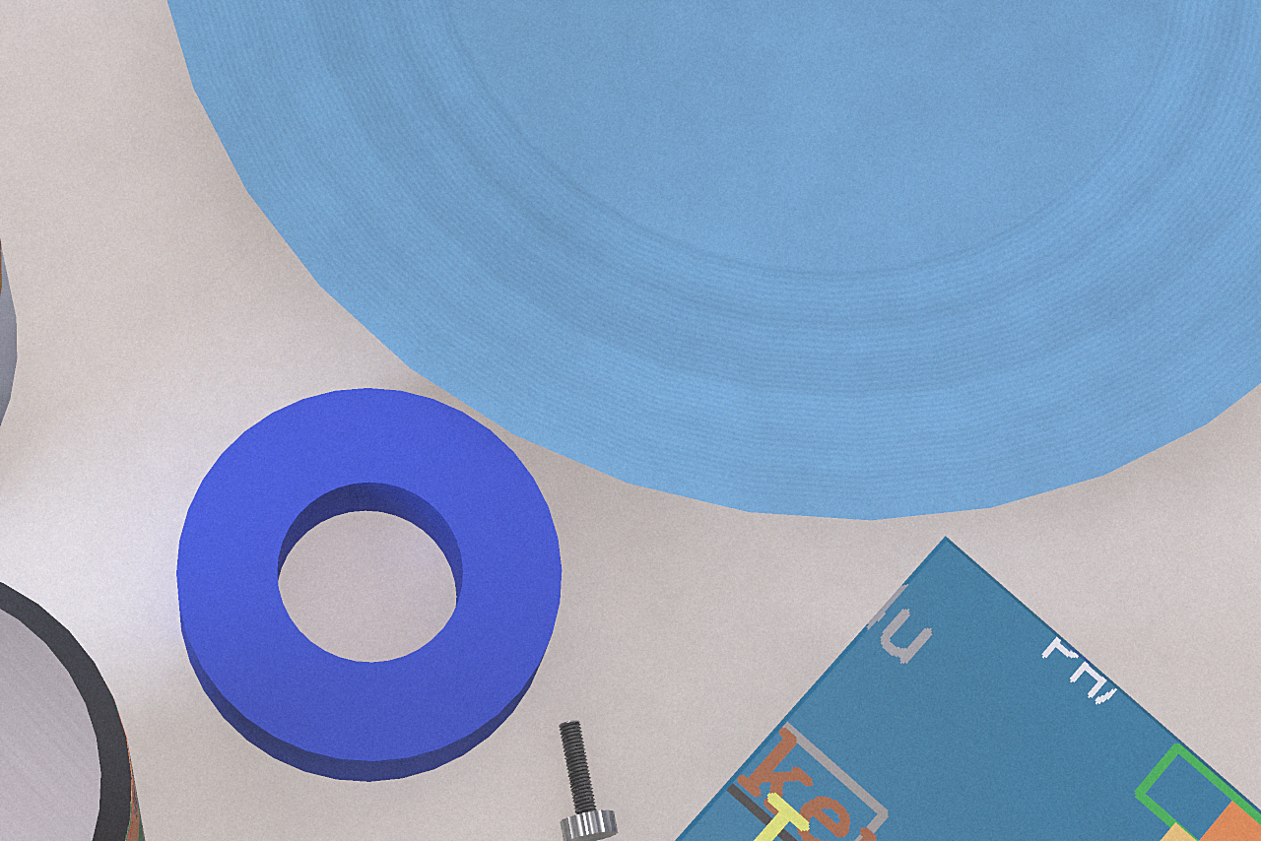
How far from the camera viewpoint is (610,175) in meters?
0.61

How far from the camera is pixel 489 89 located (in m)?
0.61

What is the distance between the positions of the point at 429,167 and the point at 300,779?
113 millimetres

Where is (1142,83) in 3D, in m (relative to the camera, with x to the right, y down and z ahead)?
(0.098, -0.064, 0.630)

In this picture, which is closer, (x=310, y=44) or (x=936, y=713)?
(x=936, y=713)

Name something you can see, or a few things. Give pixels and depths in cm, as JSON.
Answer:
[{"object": "bolt", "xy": [581, 788], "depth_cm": 57.6}]

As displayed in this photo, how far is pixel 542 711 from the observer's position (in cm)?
58.6

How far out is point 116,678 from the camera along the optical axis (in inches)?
22.80

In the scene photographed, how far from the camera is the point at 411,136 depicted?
603 millimetres

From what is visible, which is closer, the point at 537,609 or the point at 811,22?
the point at 537,609

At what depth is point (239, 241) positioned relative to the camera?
1.985 feet

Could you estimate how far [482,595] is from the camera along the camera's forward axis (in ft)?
1.87

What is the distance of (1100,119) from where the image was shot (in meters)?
0.63

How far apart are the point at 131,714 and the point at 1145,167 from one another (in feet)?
0.70

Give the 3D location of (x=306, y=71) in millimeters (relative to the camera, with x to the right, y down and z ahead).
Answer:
(-59, -63, 600)

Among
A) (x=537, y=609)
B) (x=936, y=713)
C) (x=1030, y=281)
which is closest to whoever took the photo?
(x=936, y=713)

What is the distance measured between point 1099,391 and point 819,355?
5.1cm

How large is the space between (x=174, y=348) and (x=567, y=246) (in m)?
0.07
